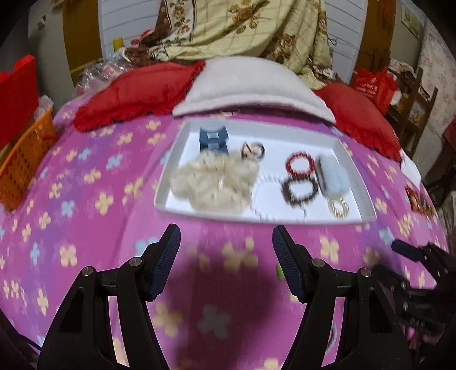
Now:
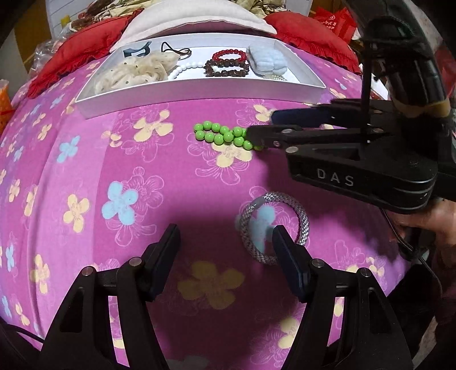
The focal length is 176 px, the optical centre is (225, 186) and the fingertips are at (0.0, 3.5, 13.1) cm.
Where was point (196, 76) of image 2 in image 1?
[277, 202]
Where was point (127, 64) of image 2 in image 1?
[207, 165]
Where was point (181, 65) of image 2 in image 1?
[260, 176]
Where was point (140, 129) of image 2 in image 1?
[229, 258]
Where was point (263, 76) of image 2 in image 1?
[330, 199]
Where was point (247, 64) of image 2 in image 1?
[316, 180]
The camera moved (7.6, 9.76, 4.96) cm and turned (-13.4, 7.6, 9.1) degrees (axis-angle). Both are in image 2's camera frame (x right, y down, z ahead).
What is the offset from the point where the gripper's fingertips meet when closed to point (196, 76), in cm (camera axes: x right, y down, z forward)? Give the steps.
Match in image 1: (277, 202)
Lens distortion: too large to triangulate
Depth ~ 21.2 cm
Right of the camera ~ -4.1 cm
Down from the camera ~ -15.6 cm
From the fingertips = (right, down, depth) - fingertips = (-4.1, -15.6, 21.2) - (0.0, 3.5, 13.1) = (-4.1, -19.1, 8.1) cm
Between the fingers? no
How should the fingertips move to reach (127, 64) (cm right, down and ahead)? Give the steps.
Match in image 1: (207, 165)
Lens distortion: too large to triangulate
Depth ~ 17.9 cm
Right of the camera ~ -14.1 cm
Down from the camera ~ -17.7 cm
From the fingertips = (right, down, depth) - fingertips = (-14.1, -17.7, 17.9) - (0.0, 3.5, 13.1) = (-14.1, -21.2, 4.8) cm
Between the fingers? no
